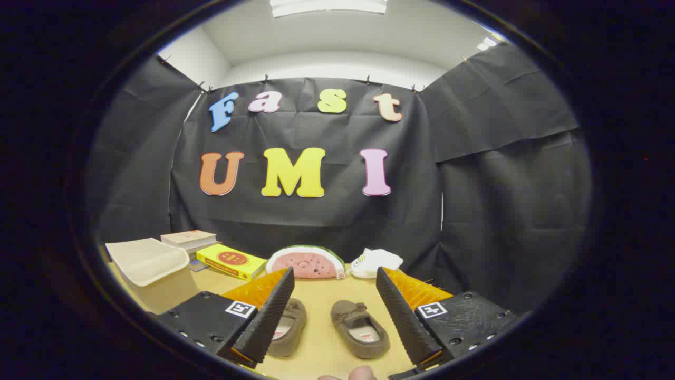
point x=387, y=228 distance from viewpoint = 934 millimetres
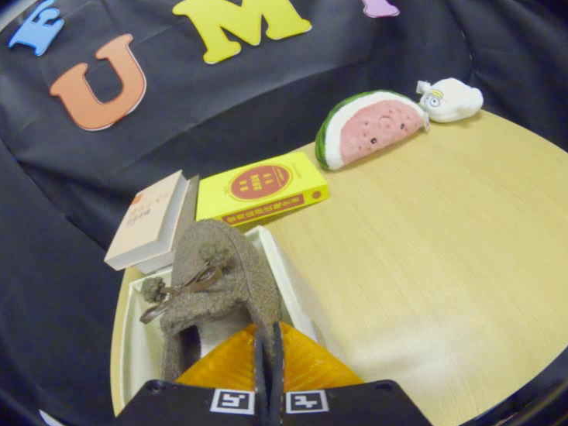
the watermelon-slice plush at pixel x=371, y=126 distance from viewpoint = 489 millimetres
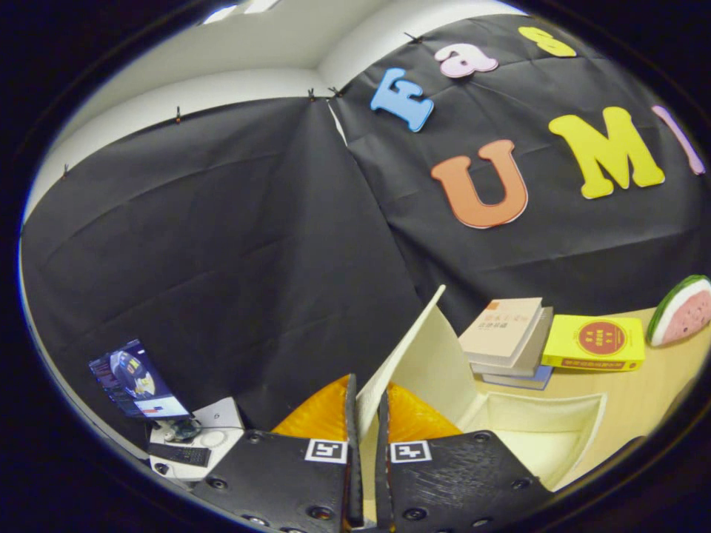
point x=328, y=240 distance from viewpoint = 883 millimetres
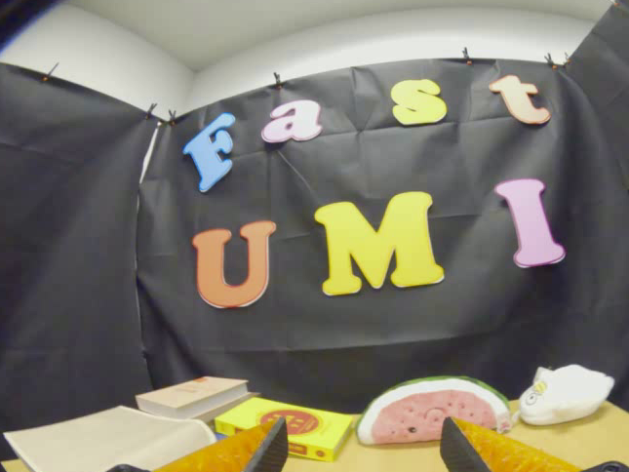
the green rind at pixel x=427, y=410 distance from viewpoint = 455 millimetres
